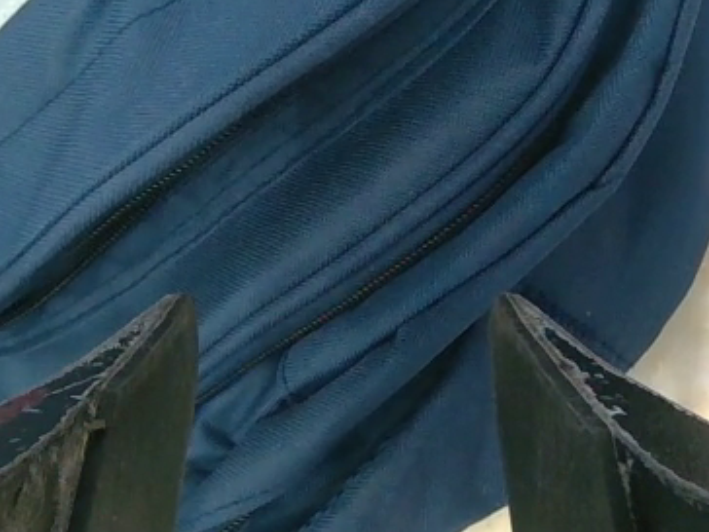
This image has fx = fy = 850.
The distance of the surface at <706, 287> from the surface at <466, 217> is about 8.6 centimetres.
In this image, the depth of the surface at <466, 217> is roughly 17.4 centimetres.
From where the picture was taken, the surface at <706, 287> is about 22.1 centimetres away.
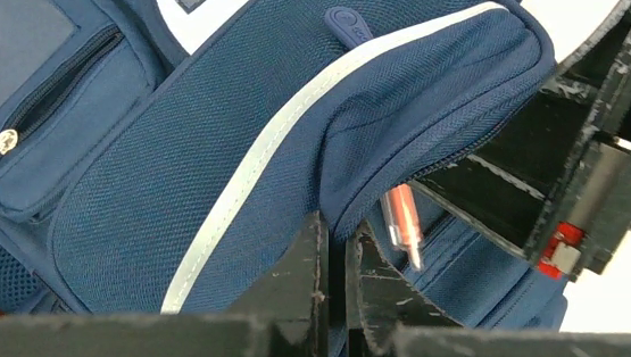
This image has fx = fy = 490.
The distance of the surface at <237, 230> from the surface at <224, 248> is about 0.7 centimetres.
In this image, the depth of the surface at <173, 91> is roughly 20.1 centimetres.
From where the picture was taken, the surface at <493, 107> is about 13.3 centimetres away.
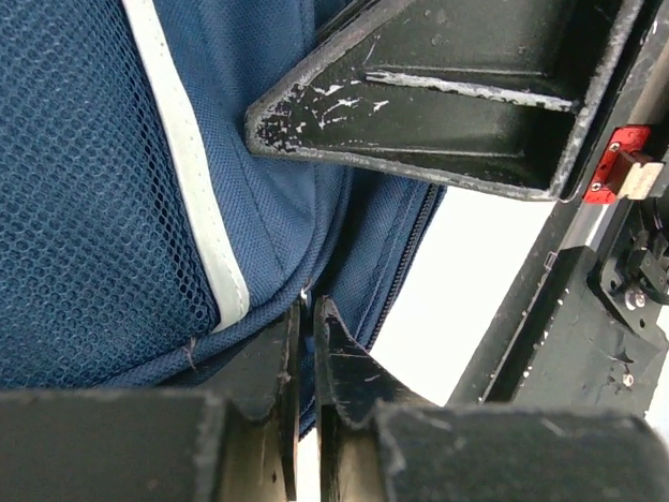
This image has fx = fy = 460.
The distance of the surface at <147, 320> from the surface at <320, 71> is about 7.3 centimetres.
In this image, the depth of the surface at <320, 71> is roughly 11.5 centimetres.
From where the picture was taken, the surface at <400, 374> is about 23.4 centimetres away.
